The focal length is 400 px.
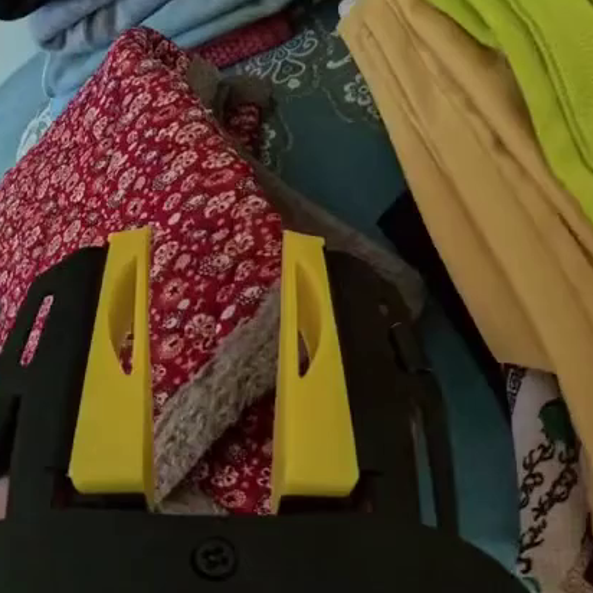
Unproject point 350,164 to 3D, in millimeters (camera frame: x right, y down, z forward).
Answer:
(45, -101, 309)

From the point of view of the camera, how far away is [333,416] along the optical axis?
7.5 cm

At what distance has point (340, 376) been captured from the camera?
8.1cm

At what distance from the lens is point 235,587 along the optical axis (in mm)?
46

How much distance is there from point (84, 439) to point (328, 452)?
0.042 m

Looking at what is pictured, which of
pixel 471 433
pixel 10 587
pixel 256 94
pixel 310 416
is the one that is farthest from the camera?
pixel 256 94

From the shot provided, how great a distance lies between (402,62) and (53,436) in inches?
8.29

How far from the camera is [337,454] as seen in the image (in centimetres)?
6.9

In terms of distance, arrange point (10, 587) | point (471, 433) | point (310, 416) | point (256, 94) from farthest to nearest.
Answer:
point (256, 94), point (471, 433), point (310, 416), point (10, 587)

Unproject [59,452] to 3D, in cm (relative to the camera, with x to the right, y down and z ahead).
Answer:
(-3.9, 2.8, 5.9)

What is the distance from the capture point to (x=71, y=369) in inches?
2.78

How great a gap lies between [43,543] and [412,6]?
0.246 metres

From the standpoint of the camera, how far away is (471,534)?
213 mm

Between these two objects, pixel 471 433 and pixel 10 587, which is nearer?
pixel 10 587

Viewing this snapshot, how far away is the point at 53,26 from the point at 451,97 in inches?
14.32

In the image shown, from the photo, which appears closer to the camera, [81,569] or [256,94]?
[81,569]

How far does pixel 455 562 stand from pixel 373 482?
0.77 inches

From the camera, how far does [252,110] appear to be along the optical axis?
0.334m

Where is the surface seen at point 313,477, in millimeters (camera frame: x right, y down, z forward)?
(4, 30, 66)

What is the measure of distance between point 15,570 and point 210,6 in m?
0.401

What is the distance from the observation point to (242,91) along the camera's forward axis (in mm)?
342

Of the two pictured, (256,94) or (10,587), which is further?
(256,94)

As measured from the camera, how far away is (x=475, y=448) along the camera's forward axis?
22.6cm
